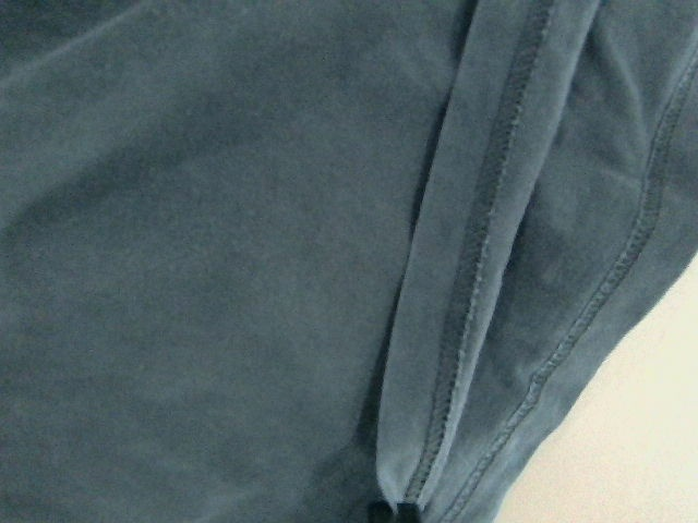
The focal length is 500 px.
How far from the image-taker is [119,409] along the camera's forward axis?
144 mm

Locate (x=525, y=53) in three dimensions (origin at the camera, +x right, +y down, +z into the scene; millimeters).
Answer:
(56, -66, 162)

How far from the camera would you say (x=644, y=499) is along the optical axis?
0.659 ft

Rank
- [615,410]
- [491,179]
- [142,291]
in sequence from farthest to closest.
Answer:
[615,410], [491,179], [142,291]

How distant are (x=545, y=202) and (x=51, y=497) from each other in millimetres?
176

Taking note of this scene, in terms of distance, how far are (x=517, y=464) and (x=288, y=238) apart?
115 mm

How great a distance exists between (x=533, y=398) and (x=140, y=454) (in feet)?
0.415

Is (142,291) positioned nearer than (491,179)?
Yes

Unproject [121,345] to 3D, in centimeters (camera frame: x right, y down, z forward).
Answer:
(-6.4, 2.4, 14.0)

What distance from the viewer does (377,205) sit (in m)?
0.160

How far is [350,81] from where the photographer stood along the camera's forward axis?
15.5 centimetres

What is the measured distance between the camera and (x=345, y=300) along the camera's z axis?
15.9 cm

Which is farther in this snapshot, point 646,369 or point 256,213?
point 646,369

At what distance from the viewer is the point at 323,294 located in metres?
0.157

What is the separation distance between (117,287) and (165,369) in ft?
0.090

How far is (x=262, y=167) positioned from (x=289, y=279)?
35mm

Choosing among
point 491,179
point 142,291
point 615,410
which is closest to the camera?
point 142,291

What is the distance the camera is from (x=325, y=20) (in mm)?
148

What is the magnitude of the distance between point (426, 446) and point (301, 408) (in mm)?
42

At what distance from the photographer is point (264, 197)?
151 mm

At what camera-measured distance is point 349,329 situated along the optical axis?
16.0cm

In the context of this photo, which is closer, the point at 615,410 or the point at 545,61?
the point at 545,61

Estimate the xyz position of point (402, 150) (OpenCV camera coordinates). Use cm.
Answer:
(1.7, -3.5, 16.1)
